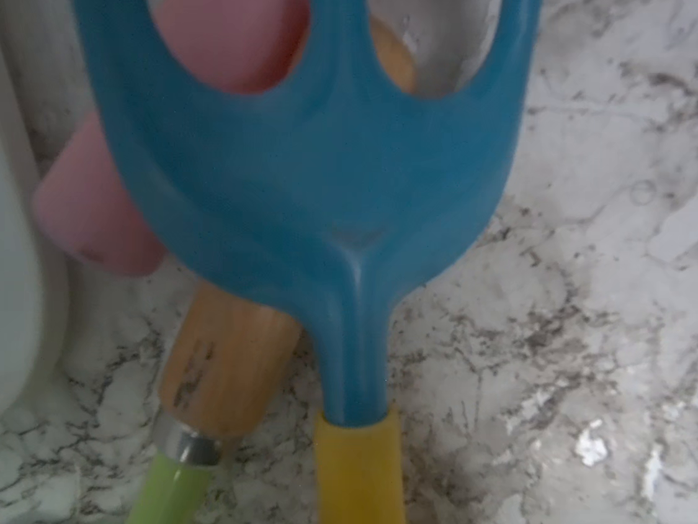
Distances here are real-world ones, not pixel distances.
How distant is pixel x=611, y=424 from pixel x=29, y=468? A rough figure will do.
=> Approximately 15 cm.
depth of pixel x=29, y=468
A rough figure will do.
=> 11 cm.
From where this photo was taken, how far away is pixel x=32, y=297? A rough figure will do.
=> Approximately 11 cm.
